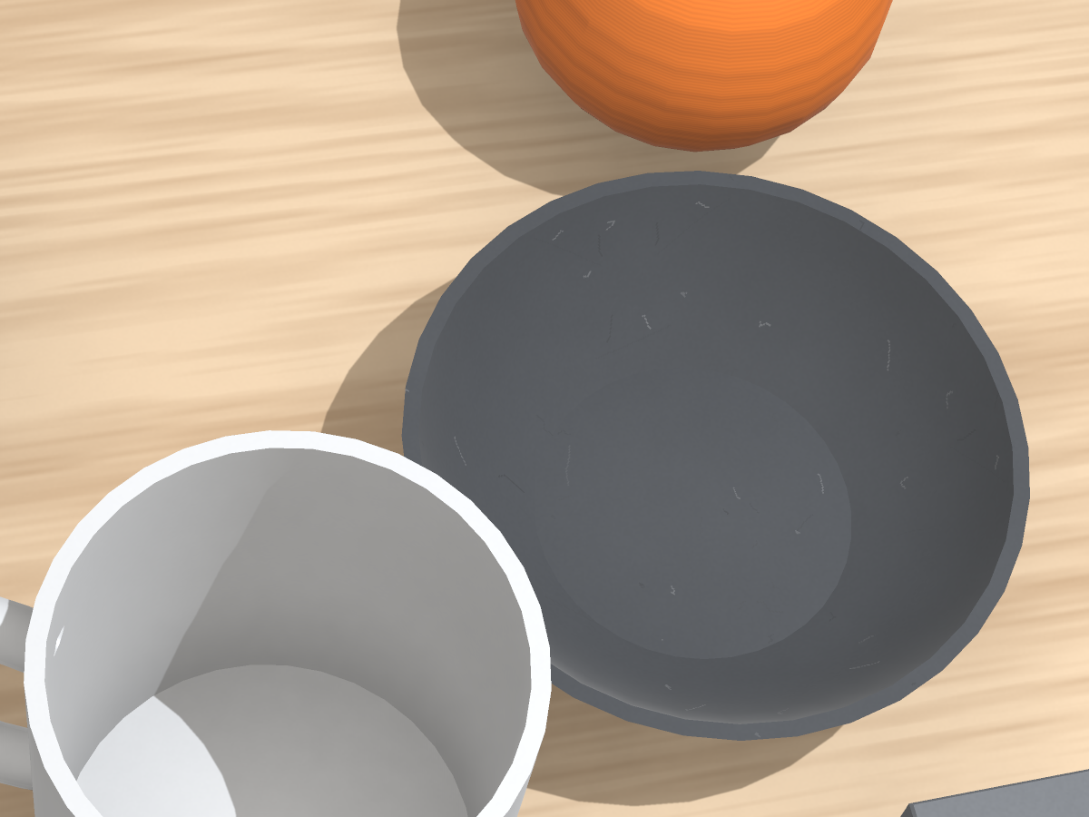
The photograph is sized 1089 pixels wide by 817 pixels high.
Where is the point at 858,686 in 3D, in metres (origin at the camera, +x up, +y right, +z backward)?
(-0.049, 0.055, -0.532)

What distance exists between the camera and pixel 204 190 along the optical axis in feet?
1.933

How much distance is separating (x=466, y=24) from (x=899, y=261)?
0.357 feet

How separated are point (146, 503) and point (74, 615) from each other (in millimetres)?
21

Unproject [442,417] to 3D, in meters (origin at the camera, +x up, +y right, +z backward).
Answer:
(-0.002, -0.018, -0.546)

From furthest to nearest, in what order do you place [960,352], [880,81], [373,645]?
1. [880,81]
2. [960,352]
3. [373,645]

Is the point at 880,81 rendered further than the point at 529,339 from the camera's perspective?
Yes

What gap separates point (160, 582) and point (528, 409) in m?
0.098

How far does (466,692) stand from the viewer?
1.660 ft

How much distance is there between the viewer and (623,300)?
0.574 m

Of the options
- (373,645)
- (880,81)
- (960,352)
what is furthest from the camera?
(880,81)

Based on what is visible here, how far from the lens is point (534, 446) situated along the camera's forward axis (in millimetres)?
566

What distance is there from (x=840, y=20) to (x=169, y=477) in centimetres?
17.2

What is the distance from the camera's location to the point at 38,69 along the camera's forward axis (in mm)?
597

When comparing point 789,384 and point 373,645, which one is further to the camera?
point 789,384

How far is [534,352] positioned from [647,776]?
8.2 centimetres

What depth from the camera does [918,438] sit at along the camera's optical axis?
56.6cm

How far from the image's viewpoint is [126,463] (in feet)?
1.839

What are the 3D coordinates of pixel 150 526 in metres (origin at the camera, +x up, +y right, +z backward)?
(-0.018, -0.061, -0.472)

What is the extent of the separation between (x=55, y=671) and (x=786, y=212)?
0.175 m

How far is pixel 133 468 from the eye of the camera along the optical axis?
56.0 centimetres

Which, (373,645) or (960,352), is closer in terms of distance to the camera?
(373,645)

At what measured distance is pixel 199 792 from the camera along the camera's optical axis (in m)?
0.529
